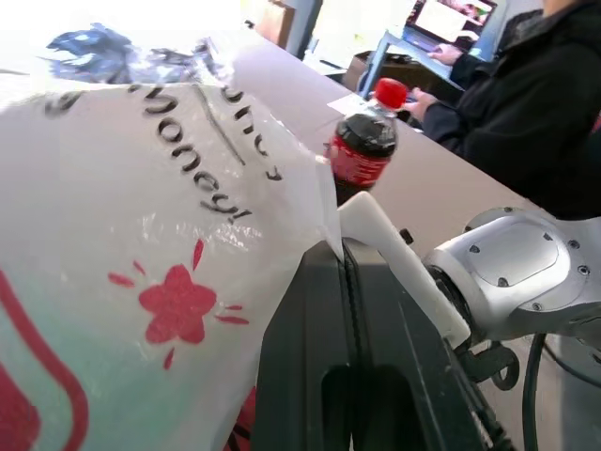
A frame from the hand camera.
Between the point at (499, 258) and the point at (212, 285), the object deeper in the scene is the point at (499, 258).
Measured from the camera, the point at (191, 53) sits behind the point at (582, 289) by 31.0 cm.
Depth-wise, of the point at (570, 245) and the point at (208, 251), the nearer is the point at (208, 251).
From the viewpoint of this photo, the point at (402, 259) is 14.9 cm away.
